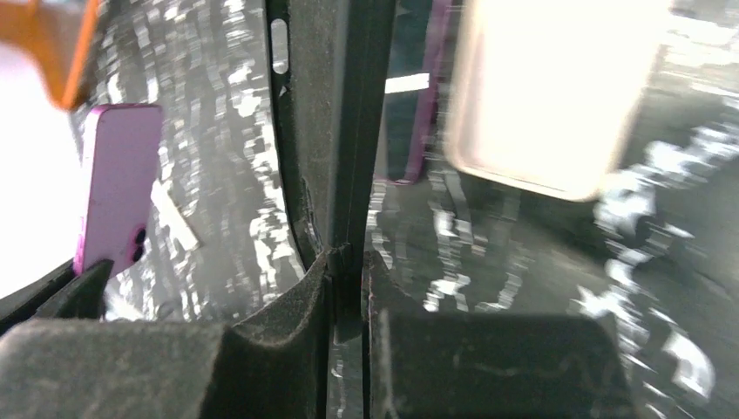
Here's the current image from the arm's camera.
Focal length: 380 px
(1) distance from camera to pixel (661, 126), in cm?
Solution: 15.0cm
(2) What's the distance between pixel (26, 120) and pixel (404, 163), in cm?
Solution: 77.5cm
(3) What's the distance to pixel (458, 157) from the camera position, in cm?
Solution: 20.3cm
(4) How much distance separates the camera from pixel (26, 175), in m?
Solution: 0.666m
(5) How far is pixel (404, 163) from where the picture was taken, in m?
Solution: 0.227m
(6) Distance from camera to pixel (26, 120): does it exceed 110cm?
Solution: Nope
